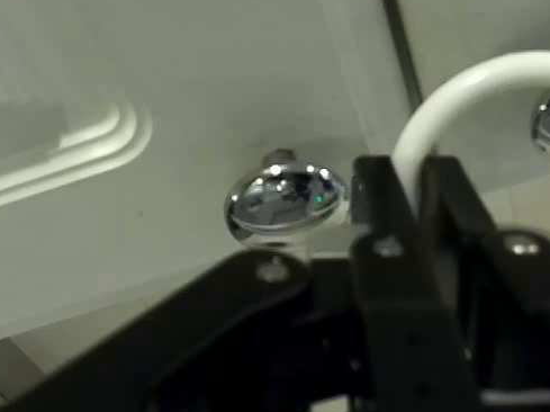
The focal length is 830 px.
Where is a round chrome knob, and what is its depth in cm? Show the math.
Position in the image: (287, 196)
Edge pixels: (237, 239), (320, 166)
Size in the image = √((320 − 237)² + (239 − 166)²) = 111 px
Actual size ≈ 2.8 cm
Depth = focal length × actual size ÷ size in the image = 830 × 2.8 ÷ 111 = 20.9 cm
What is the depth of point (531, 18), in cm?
19.3
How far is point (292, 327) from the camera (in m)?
0.117
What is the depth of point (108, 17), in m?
0.179
